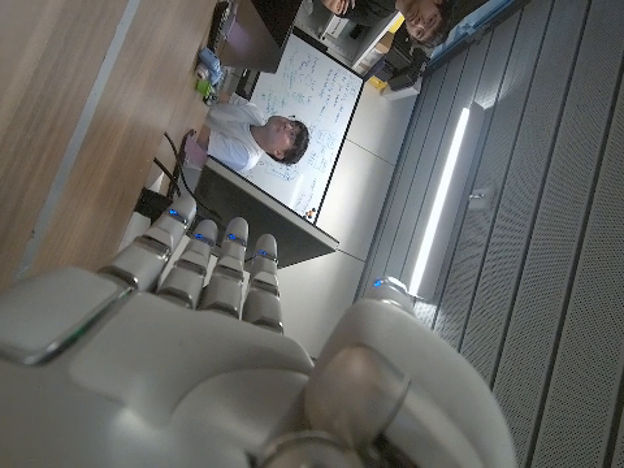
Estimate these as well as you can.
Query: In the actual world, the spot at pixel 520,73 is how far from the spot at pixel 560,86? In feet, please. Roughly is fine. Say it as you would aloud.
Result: one foot
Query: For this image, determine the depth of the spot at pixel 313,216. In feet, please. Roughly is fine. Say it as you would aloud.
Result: seven feet
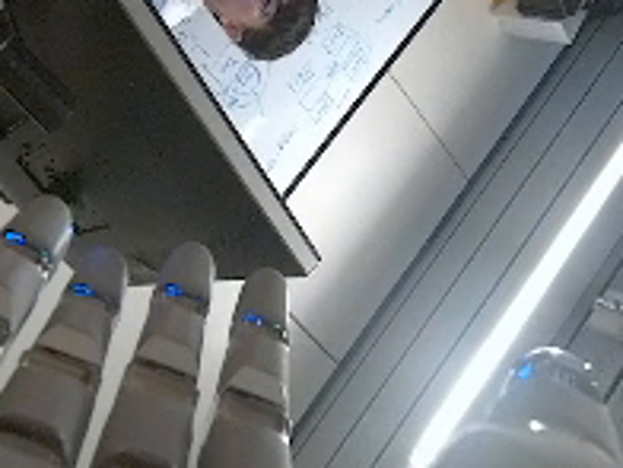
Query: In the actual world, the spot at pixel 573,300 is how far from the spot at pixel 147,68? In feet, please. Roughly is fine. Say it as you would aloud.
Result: six feet
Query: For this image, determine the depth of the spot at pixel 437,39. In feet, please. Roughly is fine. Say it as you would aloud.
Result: nine feet
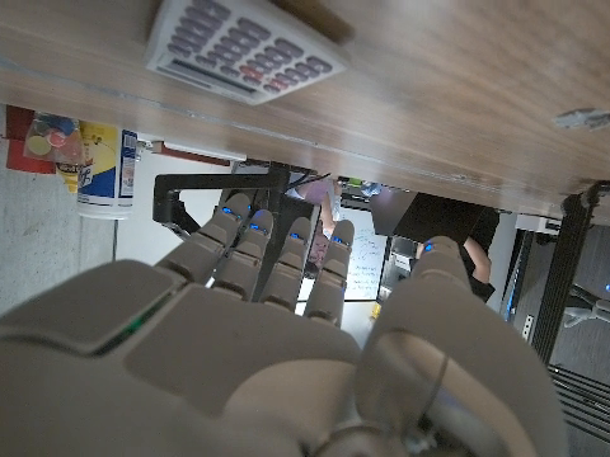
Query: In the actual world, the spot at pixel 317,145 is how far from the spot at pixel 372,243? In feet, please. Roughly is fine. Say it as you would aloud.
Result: eight feet
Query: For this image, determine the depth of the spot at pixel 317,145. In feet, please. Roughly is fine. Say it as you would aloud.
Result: one foot
